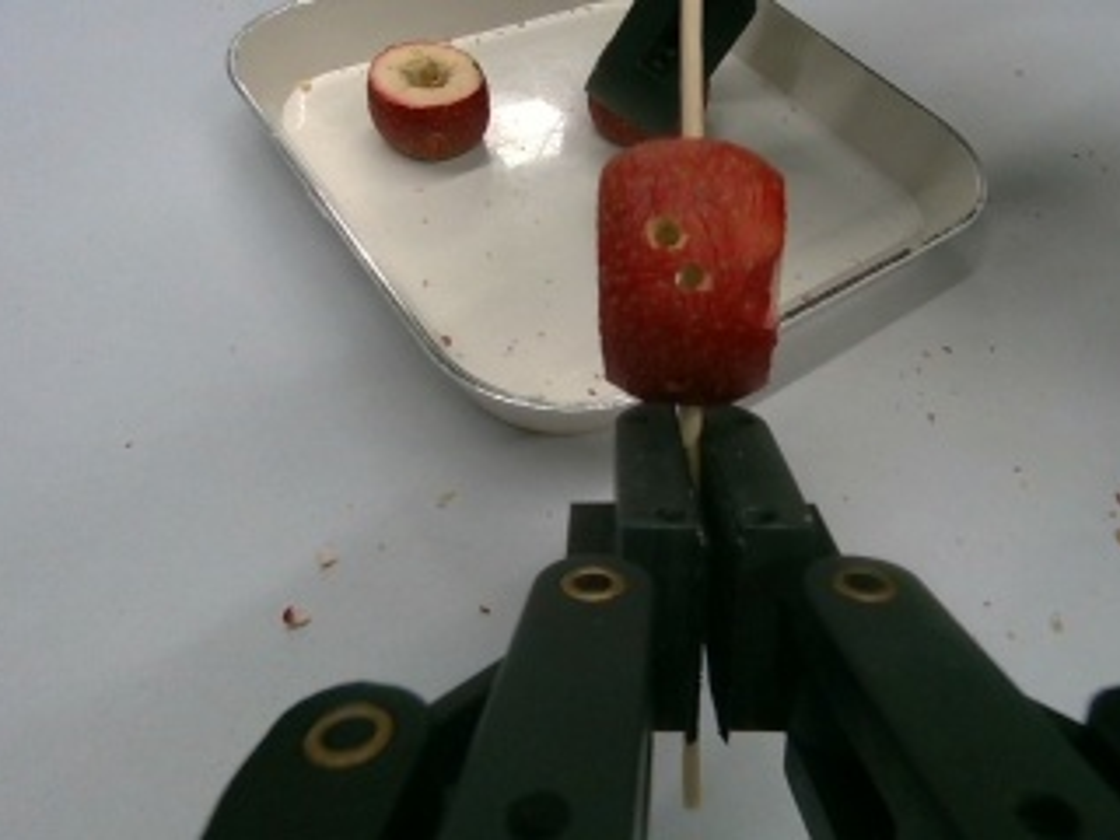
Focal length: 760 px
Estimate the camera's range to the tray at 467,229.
Approximately 17.8 centimeters

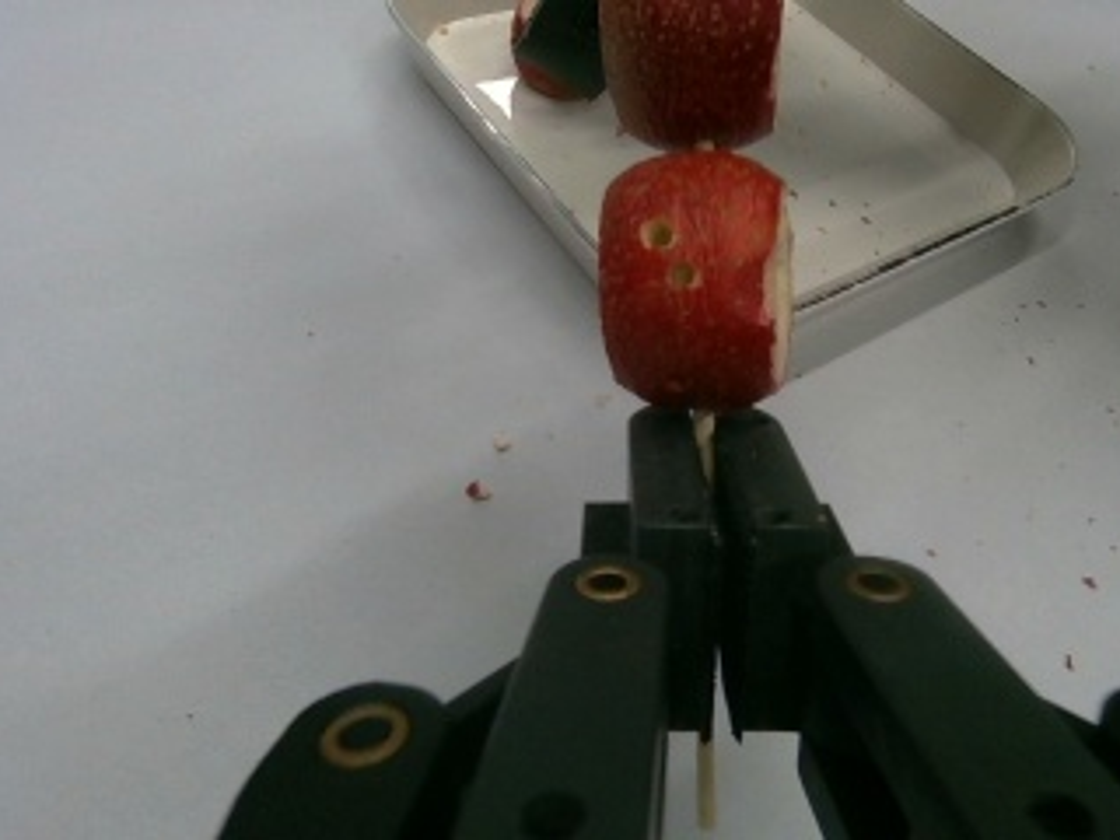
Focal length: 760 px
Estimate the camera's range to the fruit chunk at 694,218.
Approximately 8.0 centimeters

